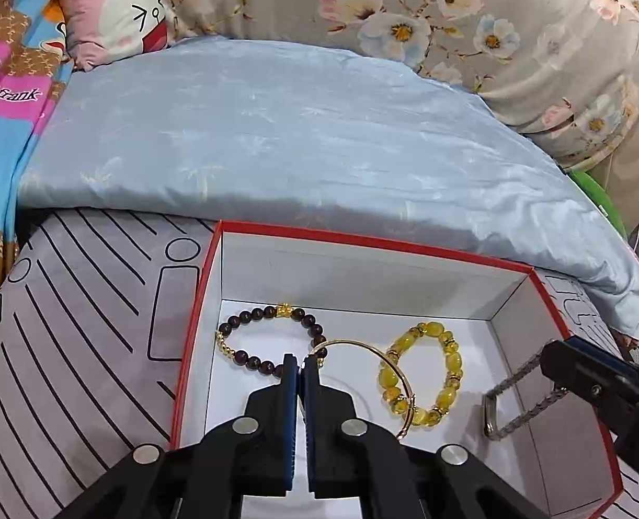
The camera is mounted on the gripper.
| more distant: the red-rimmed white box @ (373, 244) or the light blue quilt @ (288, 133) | light blue quilt |
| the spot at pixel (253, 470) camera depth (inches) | 2.5 |
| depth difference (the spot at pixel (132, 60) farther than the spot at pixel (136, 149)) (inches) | 10.8 |
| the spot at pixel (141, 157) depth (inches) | 9.6 |
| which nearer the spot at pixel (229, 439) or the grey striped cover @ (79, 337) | spot at pixel (229, 439) |
